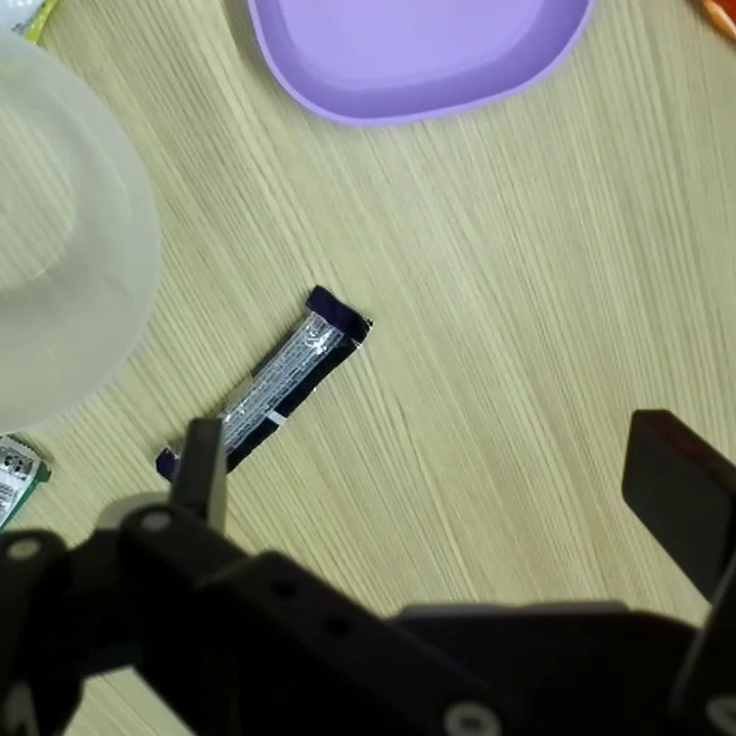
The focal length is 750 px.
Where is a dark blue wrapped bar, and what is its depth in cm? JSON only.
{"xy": [293, 373], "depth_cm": 46.3}
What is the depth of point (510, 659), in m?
0.086
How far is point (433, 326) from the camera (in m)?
0.488
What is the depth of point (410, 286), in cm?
47.3
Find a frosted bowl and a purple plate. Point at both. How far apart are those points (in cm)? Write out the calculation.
Frosted bowl: at (14, 337), depth ≈ 42.5 cm
Purple plate: at (412, 62), depth ≈ 41.4 cm
Offset across the image ≈ 27.1 cm
Depth offset = 42.5 - 41.4 = 1.1 cm
Total distance = √(offset across the image² + depth offset²) = √(27.1² + 1.1²) = 27.1 cm
